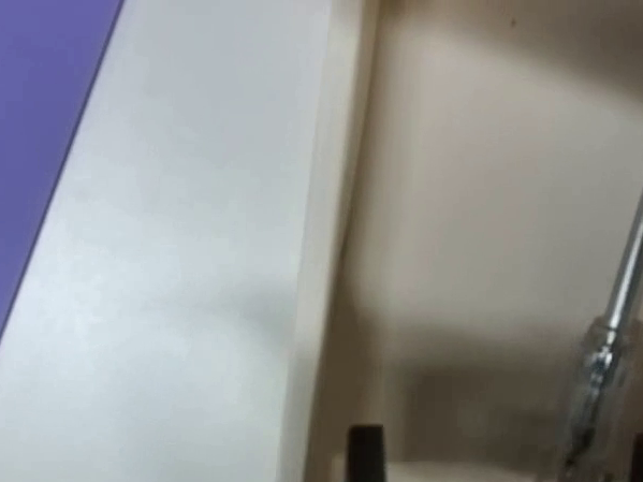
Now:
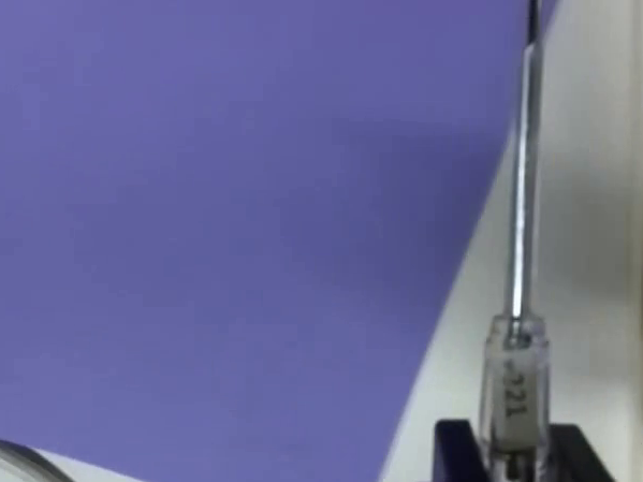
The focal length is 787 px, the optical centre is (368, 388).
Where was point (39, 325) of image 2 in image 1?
out of view
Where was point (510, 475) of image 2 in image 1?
moved
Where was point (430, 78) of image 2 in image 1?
out of view
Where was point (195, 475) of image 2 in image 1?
out of view
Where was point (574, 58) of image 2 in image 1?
out of view
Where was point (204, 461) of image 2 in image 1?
out of view
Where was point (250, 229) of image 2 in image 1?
out of view
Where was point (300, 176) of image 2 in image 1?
out of view
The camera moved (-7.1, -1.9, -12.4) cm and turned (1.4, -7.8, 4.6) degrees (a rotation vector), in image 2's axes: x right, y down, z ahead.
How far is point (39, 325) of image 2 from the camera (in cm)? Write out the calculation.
Match in image 1: out of view, so can't triangulate
Estimated depth ~ 31.3 cm
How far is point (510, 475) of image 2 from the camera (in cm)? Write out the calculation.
Match in image 1: it moved, so can't triangulate
Estimated depth ~ 16.9 cm
